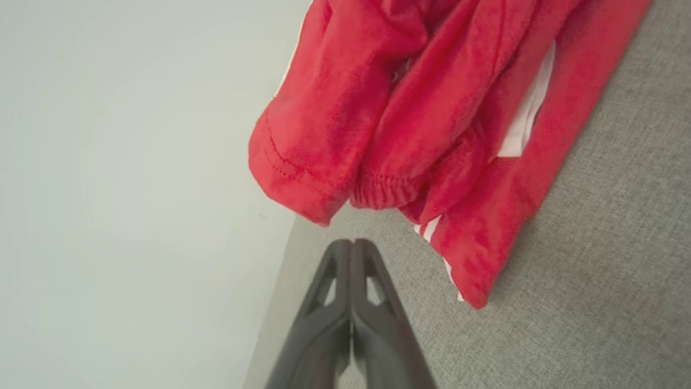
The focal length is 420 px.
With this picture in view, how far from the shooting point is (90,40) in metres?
0.476

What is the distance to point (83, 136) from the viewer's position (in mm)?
514

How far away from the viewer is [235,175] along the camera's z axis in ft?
1.926

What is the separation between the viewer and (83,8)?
461 millimetres

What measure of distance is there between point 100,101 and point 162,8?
0.433 feet

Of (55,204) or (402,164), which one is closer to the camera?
(402,164)

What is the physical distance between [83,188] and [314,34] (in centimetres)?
46.4

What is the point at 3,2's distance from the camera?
0.441m

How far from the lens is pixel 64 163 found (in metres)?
0.520

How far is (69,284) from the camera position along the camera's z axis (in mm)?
585

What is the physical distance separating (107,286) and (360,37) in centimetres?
58.8

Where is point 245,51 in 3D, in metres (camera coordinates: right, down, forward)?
(-0.124, -0.176, 0.524)

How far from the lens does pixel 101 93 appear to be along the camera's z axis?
19.70 inches

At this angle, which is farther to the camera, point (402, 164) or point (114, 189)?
point (114, 189)

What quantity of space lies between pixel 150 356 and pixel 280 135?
626mm

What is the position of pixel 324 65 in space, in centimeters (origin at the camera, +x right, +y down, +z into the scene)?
(-0.9, -5.3, 17.6)
